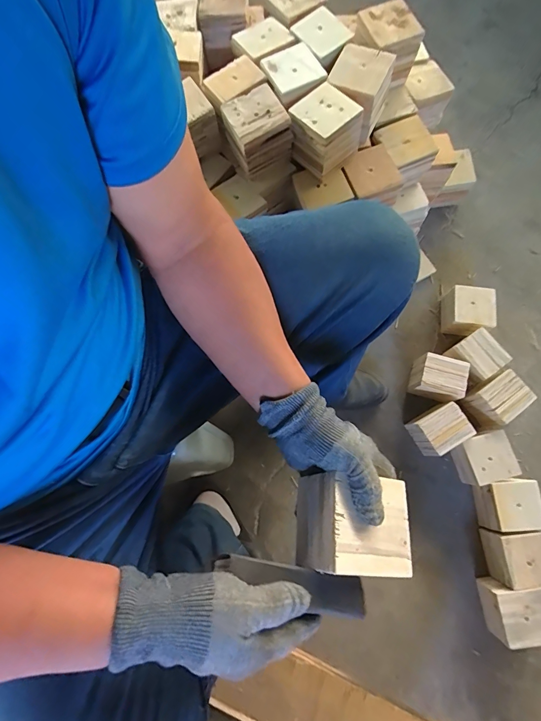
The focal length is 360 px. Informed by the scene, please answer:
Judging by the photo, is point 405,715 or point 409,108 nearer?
point 405,715

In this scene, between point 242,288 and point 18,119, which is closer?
point 18,119

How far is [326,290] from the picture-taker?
1.299 feet

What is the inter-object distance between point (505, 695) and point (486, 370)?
24.97 inches

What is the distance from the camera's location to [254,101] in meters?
0.603

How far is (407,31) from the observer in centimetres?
65.8

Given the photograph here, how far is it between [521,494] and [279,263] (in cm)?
70.1

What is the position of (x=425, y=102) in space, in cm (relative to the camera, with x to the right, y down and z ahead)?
(34.2, -56.8, 79.0)

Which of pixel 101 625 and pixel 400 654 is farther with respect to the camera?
pixel 400 654

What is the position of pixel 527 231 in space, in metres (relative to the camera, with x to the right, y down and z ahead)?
(0.758, -0.380, 1.056)

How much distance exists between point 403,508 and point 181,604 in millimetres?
233

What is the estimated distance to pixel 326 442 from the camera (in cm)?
36.1

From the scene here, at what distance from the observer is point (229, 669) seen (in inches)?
11.07

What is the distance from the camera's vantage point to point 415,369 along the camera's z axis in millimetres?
808

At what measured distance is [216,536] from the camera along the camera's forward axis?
635 millimetres

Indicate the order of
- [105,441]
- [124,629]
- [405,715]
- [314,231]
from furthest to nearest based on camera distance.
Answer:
[405,715] > [314,231] > [105,441] > [124,629]

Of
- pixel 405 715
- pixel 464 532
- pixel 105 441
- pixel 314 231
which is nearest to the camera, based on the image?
pixel 105 441

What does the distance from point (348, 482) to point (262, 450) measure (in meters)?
0.485

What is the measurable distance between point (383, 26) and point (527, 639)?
1.138 meters

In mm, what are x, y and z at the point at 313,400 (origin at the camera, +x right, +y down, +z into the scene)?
(44, 41, 374)

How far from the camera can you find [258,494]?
795mm

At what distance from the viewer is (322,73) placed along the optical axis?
61.4 centimetres

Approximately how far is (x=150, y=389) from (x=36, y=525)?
166 mm
